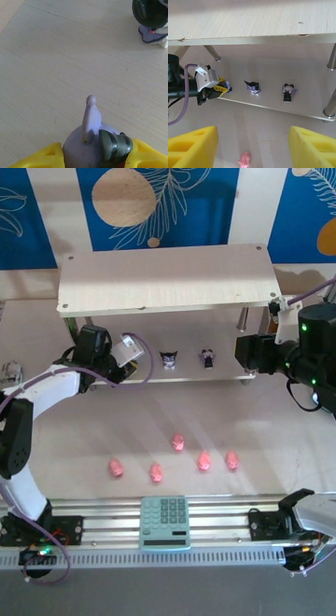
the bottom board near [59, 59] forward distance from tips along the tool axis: 9 cm
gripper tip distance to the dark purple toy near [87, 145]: 2 cm
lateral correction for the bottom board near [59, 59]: left: 3 cm
